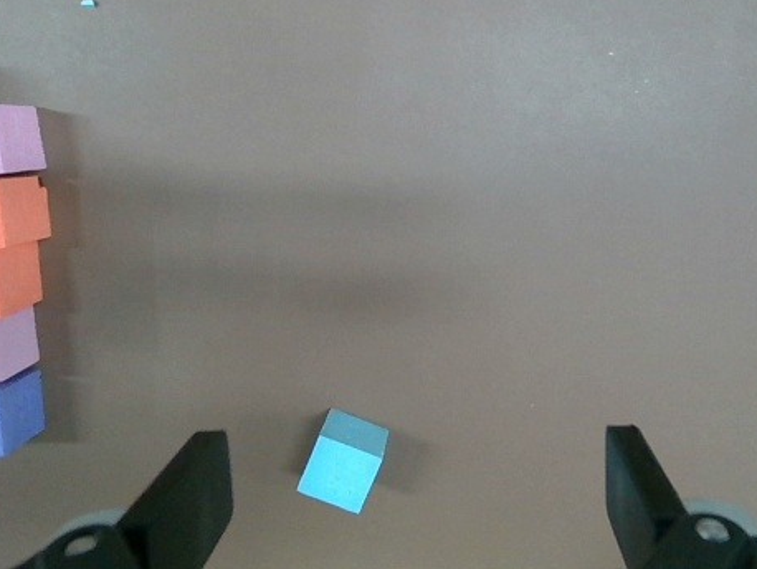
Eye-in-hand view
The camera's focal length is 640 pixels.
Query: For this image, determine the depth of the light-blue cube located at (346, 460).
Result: It's roughly 57.3cm from the lens.
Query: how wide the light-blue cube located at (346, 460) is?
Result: I'd say 5.9cm.
